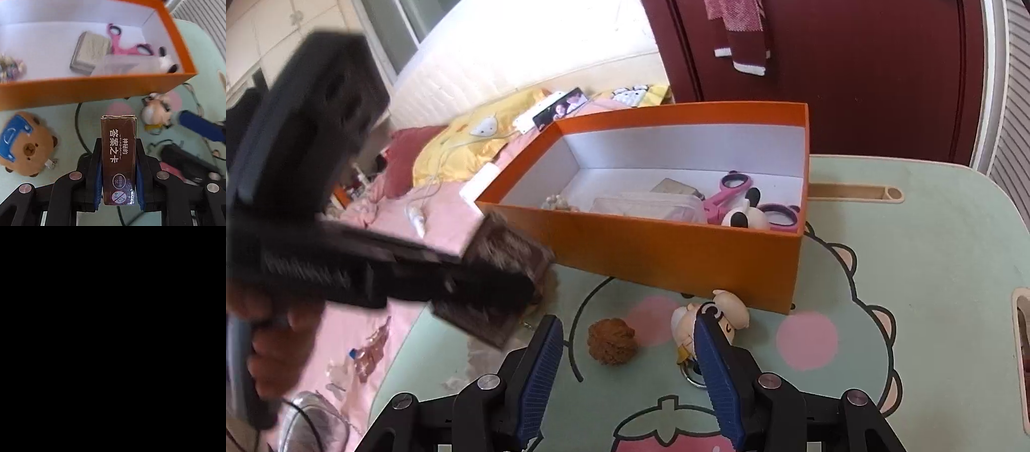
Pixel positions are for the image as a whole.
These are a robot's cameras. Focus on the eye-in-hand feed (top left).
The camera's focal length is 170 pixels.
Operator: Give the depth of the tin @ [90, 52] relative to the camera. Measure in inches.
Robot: 7.1 in.
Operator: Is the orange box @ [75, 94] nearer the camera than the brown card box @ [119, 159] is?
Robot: No.
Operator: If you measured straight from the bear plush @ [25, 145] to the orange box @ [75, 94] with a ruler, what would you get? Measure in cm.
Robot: 6.4 cm.
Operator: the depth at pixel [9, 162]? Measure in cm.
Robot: 11.4 cm.
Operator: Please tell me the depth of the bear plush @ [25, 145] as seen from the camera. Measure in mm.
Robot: 123 mm.
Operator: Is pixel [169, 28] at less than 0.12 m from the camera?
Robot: No.
